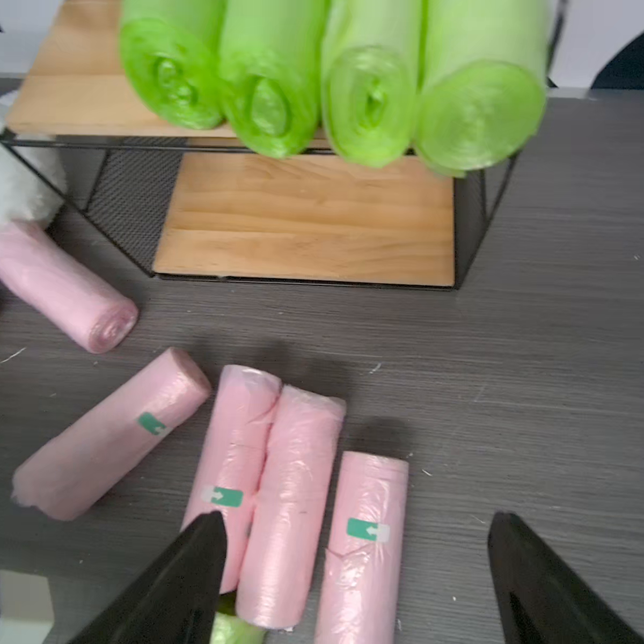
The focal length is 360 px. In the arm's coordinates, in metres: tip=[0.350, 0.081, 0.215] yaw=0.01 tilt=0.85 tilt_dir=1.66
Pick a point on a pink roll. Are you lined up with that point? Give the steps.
Pink roll: pixel (87, 459)
Where the gripper would land if lowered vertically: (385, 503)
Gap right in the image ≈ -0.212 m
Gap up in the image ≈ 0.022 m
Image right, in the arm's axes = (cos(yaw), sin(yaw)) = (cos(0.01), sin(0.01)) = (1.000, 0.010)
Image up, in the arm's axes = (-sin(yaw), cos(yaw)) = (-0.010, 1.000)
Move = gap right * image right + gap up * image up = -0.212 * (1.000, 0.010) + 0.022 * (-0.010, 1.000) = (-0.212, 0.020) m
Goal = tip + move = (0.350, 0.081) + (-0.212, 0.020) = (0.138, 0.101) m
Distance to move = sqrt((-0.212)^2 + 0.020^2) = 0.213 m
Lined up (within 0.02 m)? 0.213 >= 0.02, so no
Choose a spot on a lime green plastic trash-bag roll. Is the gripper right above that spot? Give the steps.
Lime green plastic trash-bag roll: pixel (484, 65)
Where the gripper would land if lowered vertically: (385, 503)
Gap right in the image ≈ 0.042 m
Gap up in the image ≈ 0.137 m
Image right, in the arm's axes = (cos(yaw), sin(yaw)) = (cos(0.01), sin(0.01)) = (1.000, 0.010)
Image up, in the arm's axes = (-sin(yaw), cos(yaw)) = (-0.010, 1.000)
Move = gap right * image right + gap up * image up = 0.042 * (1.000, 0.010) + 0.137 * (-0.010, 1.000) = (0.041, 0.137) m
Goal = tip + move = (0.350, 0.081) + (0.041, 0.137) = (0.391, 0.218) m
Distance to move = sqrt(0.041^2 + 0.137^2) = 0.143 m
Lined up (within 0.02 m)? 0.143 >= 0.02, so no
